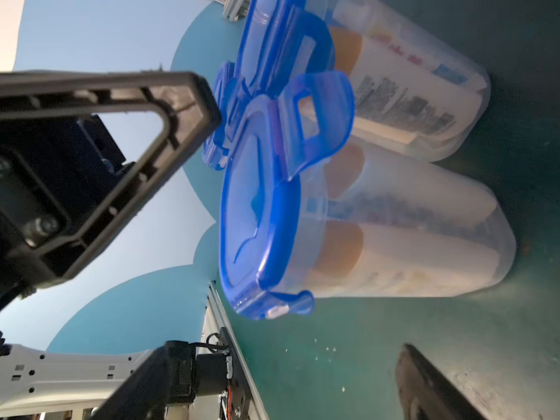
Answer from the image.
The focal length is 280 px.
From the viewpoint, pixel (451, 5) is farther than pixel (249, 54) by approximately six centimetres.
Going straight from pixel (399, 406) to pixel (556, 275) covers thirteen centimetres.
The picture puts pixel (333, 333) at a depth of twenty-eight centimetres.
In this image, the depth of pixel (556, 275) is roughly fourteen centimetres.
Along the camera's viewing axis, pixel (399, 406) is twenty-one centimetres out.
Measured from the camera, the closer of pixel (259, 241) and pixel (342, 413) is pixel (259, 241).
